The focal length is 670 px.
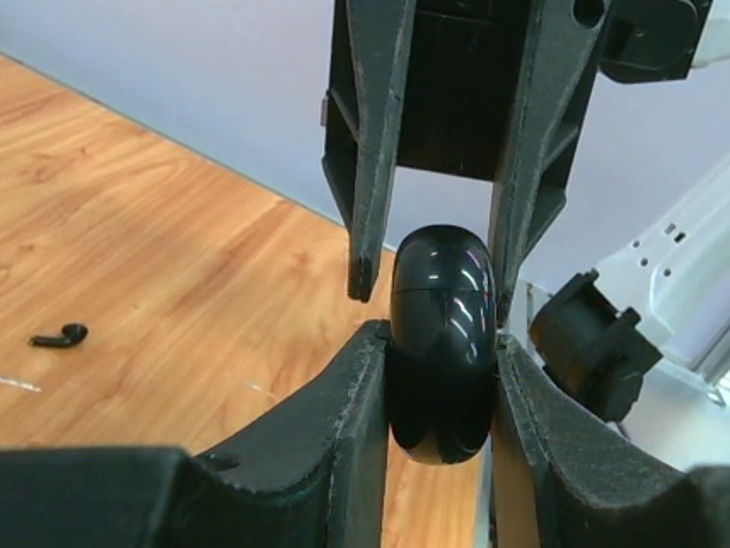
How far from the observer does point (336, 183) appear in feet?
0.656

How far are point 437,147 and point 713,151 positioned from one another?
0.626 metres

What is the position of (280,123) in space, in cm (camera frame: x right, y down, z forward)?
(-9.9, -17.9, 80.5)

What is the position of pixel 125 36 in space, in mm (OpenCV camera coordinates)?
(-276, -276, 801)

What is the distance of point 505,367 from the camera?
0.377ft

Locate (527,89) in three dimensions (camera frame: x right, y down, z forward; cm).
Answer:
(3.9, -4.4, 15.7)

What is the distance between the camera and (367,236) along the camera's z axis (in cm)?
15.3

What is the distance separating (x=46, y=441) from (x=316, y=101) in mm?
508

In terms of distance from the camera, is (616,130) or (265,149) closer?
(616,130)

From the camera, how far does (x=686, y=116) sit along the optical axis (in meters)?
0.699

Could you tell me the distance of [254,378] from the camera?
48.9 cm

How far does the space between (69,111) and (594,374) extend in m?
0.569

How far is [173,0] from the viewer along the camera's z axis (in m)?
0.770

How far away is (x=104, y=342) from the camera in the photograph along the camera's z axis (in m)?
0.462

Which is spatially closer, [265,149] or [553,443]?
[553,443]

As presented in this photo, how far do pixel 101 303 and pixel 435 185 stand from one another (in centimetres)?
42.5

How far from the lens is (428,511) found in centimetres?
44.8

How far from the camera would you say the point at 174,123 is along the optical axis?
0.835 metres

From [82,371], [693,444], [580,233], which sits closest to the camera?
[82,371]

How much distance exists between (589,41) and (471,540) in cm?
36.7

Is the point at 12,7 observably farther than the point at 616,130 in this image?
Yes

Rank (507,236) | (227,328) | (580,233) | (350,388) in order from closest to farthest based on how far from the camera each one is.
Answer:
1. (350,388)
2. (507,236)
3. (227,328)
4. (580,233)

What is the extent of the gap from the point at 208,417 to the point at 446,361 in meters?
0.353
